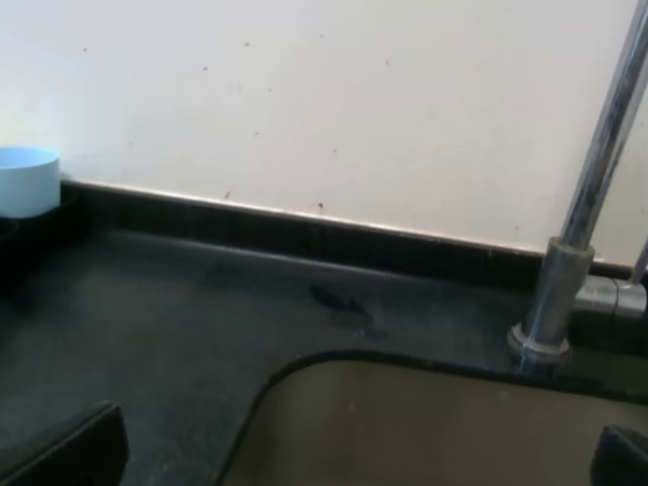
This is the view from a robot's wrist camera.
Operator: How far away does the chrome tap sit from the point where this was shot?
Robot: 39.5 cm.
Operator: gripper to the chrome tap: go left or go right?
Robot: Right.
